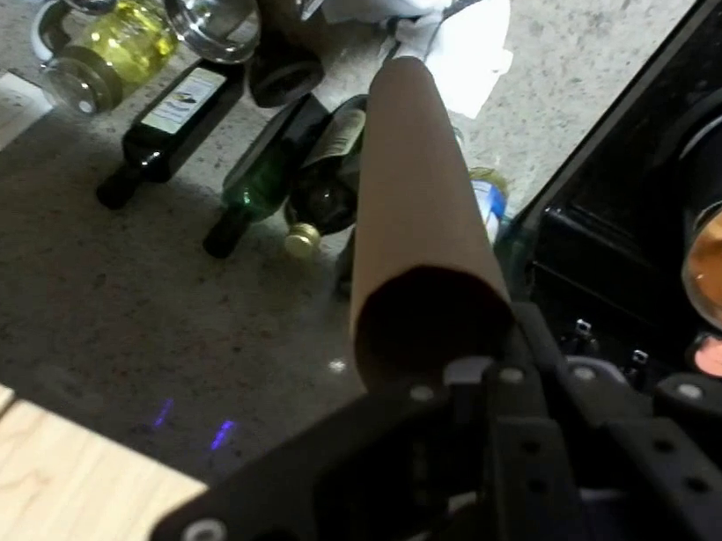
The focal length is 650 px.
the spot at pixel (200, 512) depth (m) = 0.091
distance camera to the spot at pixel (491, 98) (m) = 0.772
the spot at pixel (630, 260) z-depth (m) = 0.799
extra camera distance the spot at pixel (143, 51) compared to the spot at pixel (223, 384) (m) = 0.149
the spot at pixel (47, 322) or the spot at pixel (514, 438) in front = spot at pixel (514, 438)
